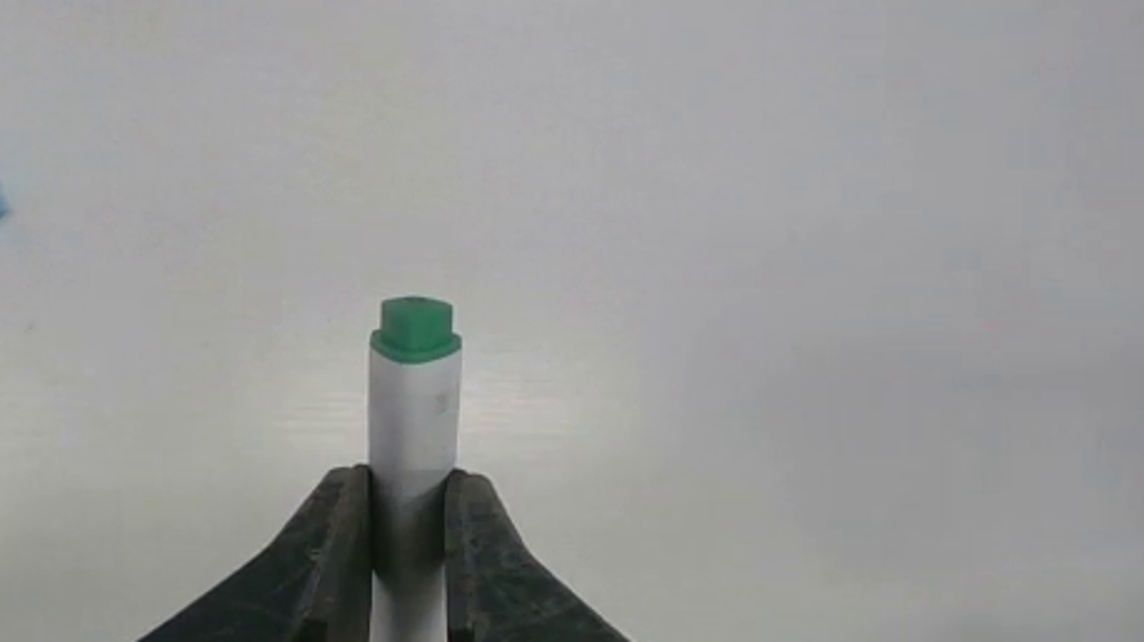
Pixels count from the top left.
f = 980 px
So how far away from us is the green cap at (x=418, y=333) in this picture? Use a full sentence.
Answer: The camera sees the green cap at (x=418, y=333) at a depth of 0.137 metres.
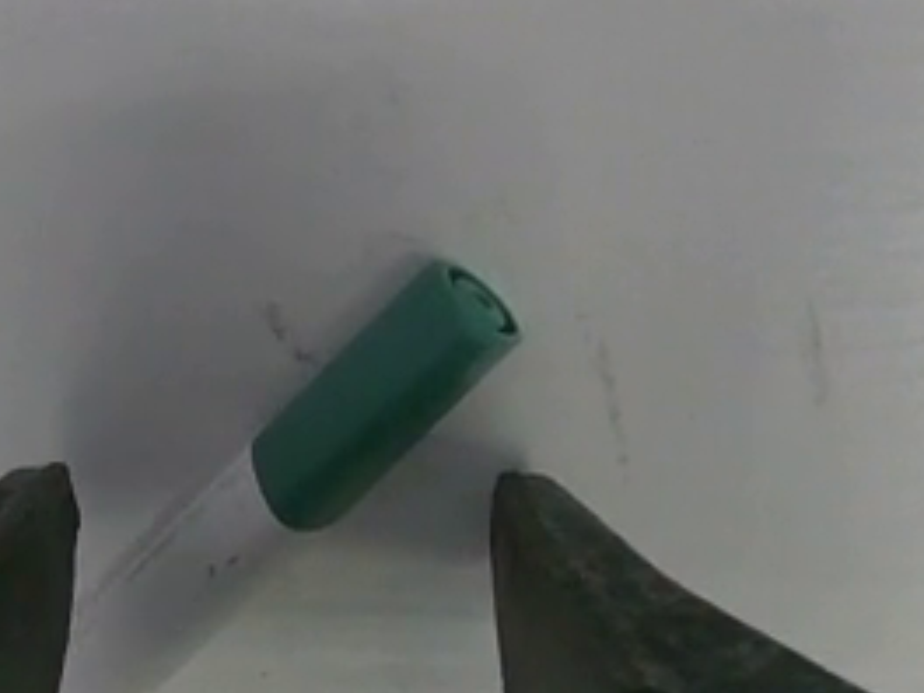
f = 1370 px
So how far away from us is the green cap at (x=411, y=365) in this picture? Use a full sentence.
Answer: The camera sees the green cap at (x=411, y=365) at a depth of 0.137 metres.
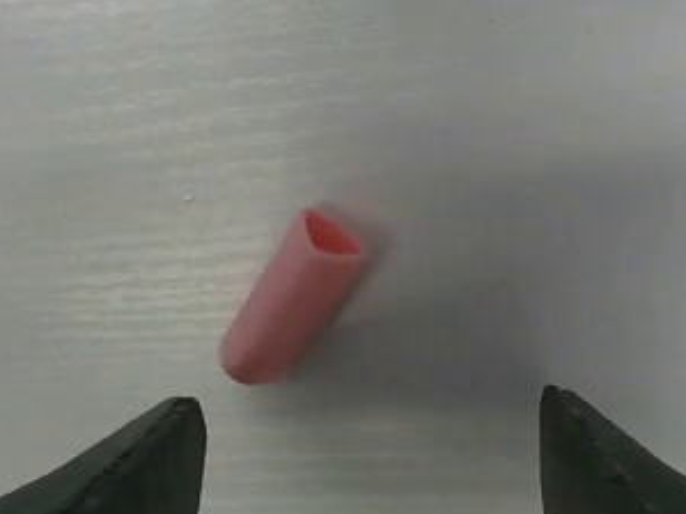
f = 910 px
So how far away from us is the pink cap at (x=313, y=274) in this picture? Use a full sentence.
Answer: The camera sees the pink cap at (x=313, y=274) at a depth of 0.143 metres.
